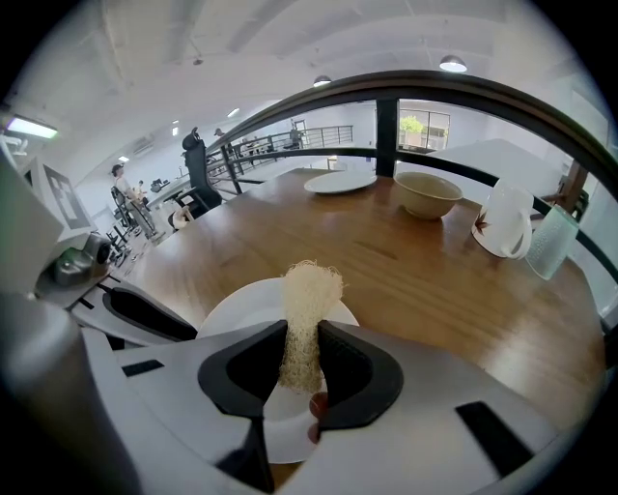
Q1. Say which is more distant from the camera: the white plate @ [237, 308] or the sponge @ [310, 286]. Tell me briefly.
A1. The white plate, by depth.

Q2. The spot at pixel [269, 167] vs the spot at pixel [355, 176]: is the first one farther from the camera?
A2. yes

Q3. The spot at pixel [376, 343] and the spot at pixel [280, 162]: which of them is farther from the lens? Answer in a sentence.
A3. The farther one is the spot at pixel [280, 162].

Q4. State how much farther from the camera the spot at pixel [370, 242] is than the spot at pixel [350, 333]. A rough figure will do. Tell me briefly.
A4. 10 cm, approximately.

